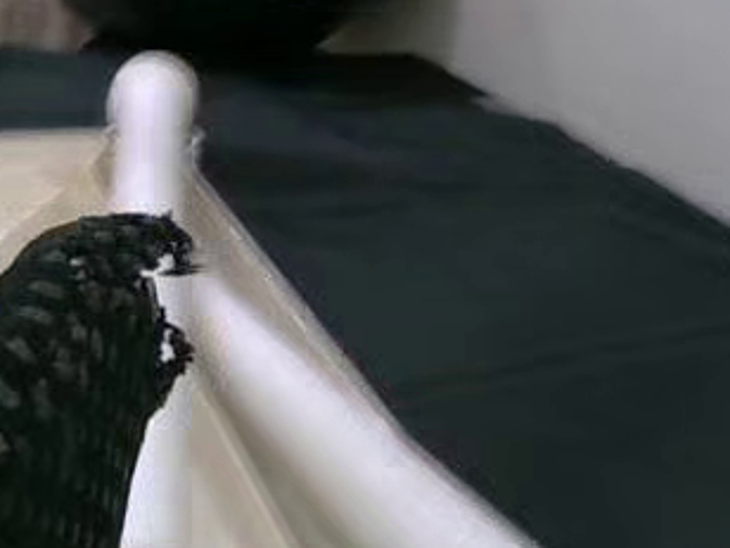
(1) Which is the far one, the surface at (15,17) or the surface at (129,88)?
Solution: The surface at (15,17)
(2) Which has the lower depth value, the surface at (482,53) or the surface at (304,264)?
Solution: The surface at (304,264)
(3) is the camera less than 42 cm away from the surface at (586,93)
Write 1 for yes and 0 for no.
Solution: 0
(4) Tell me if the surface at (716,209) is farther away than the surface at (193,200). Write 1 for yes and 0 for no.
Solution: 1
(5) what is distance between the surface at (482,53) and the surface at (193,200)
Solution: 48.4 cm
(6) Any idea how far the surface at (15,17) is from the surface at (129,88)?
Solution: 69.6 cm
